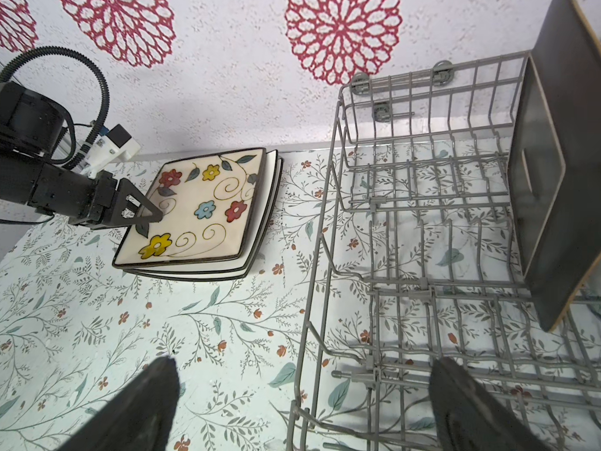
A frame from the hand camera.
(1) Would the part of the black square plate seen at (568, 156) be in the half of this photo touching the neighbouring image if the neighbour went on the left?
Solution: no
(2) Turning the photo upside down by spinning it 180 degrees, on which side would the black square plate seen at (568, 156) appear, right or left?
Solution: left
